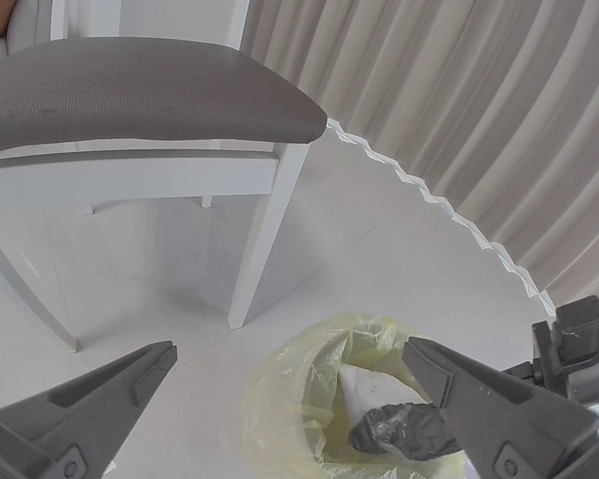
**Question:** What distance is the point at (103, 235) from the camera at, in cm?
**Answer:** 52.3

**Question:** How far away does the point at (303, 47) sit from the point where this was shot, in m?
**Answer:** 1.397

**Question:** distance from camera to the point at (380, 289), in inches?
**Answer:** 27.9

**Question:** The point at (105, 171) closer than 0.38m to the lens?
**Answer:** Yep.

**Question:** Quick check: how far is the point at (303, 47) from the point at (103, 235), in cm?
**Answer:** 164.3

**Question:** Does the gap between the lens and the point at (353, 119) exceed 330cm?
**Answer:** Nope.

